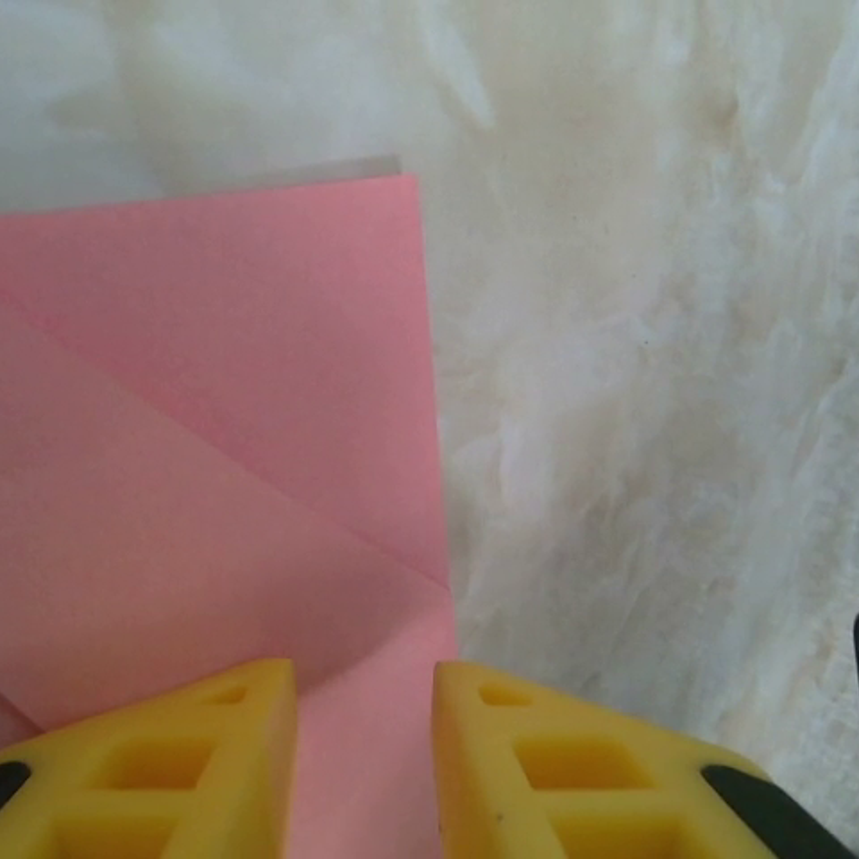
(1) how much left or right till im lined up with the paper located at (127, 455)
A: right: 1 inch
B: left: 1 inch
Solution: B
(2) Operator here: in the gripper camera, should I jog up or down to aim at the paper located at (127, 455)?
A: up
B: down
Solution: A
